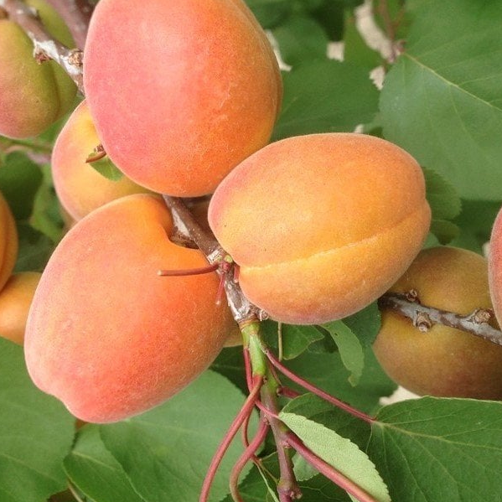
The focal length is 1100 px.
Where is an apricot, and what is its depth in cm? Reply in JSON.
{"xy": [179, 79], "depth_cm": 23.7}
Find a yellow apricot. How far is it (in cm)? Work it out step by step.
Position in the image: (122, 313)
Endpoints: (87, 419), (159, 199)
Span in pixels = √((159 − 87)² + (419 − 199)²) = 231 px
Actual span ≈ 5.1 cm
Depth = focal length × actual span ÷ span in pixels = 1100 × 5.1 ÷ 231 = 24.3 cm
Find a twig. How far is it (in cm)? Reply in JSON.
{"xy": [442, 317], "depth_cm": 27.2}
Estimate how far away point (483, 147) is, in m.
0.353
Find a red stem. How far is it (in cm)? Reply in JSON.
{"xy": [227, 442], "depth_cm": 23.6}
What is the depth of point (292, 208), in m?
0.229
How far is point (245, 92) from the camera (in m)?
0.244
